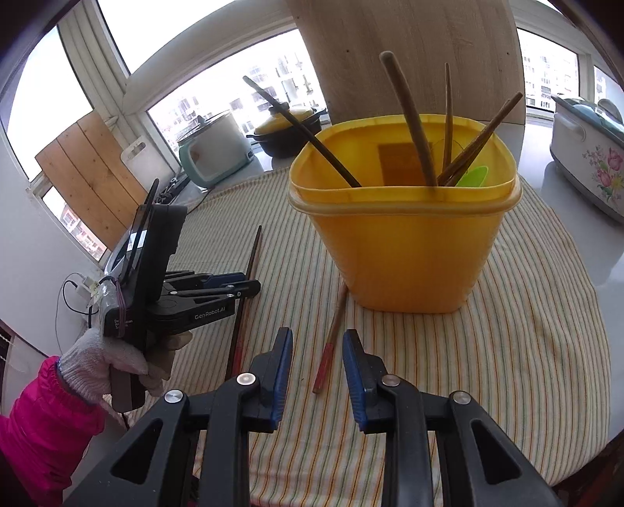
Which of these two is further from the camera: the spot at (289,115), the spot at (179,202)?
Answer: spot at (179,202)
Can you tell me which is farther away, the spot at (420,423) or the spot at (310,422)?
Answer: spot at (310,422)
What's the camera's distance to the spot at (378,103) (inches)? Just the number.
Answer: 18.4
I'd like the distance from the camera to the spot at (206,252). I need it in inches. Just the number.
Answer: 14.4
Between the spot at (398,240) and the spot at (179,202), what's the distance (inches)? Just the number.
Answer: 25.3
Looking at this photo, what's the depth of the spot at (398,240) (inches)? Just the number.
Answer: 5.1
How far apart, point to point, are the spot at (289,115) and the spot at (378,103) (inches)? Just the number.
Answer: 18.2
